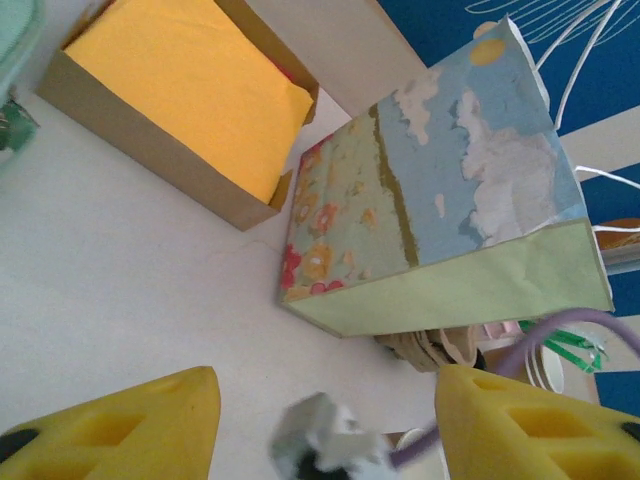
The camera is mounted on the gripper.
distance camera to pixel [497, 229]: 29 cm
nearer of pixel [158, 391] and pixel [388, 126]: pixel [158, 391]
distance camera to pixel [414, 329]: 40 cm
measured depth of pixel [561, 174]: 27 cm
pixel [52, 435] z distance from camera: 6 cm
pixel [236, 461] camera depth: 33 cm
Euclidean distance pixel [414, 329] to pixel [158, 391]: 35 cm
